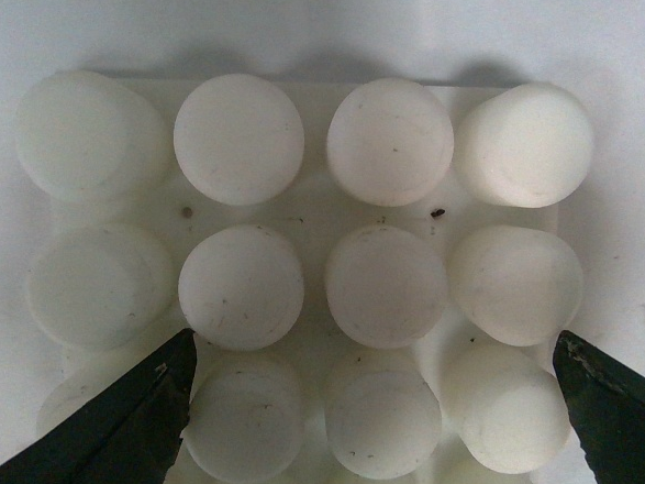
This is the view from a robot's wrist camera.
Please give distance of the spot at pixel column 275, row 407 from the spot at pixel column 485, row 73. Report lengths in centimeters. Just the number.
9.4

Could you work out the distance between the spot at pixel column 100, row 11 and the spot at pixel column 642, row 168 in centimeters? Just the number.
14.2

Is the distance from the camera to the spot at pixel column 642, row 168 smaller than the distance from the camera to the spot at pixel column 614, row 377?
no

